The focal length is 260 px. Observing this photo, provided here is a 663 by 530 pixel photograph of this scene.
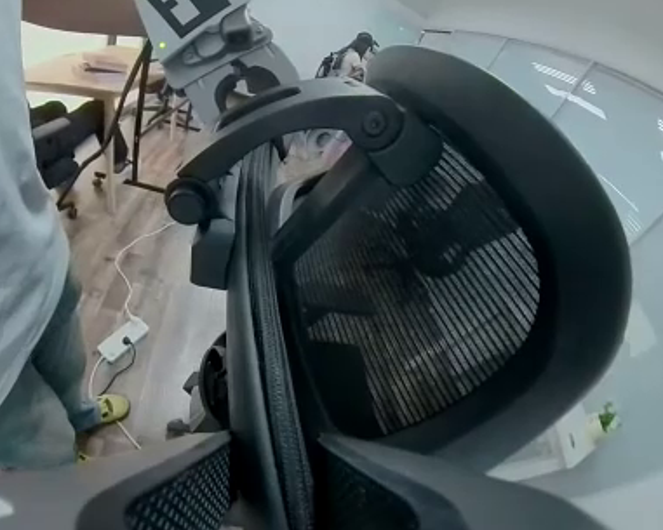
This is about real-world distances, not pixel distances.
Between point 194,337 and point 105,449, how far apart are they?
0.590 meters

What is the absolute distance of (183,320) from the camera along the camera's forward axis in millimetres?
1069

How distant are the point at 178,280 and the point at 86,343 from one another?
0.545 m

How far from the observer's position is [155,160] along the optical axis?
5.971ft

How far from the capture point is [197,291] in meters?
1.220

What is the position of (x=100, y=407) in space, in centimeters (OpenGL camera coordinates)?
(-71.6, -43.1, -54.8)

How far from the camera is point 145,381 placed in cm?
79.5

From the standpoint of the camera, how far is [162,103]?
236.1 cm

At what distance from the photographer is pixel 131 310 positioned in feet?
3.148

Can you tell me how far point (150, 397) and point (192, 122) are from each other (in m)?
2.945

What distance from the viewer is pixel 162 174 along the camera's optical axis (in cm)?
174.0

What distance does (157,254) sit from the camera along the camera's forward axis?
48.67 inches

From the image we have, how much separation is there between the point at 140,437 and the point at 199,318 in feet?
1.942

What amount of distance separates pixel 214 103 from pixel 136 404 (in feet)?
3.376

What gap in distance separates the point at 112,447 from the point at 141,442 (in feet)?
0.374

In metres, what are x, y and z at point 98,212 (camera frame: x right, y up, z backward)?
(-1.349, 0.372, -1.205)

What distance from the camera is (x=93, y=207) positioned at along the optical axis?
1.210 meters

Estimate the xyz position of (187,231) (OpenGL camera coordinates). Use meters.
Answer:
(-0.862, 0.226, -1.458)
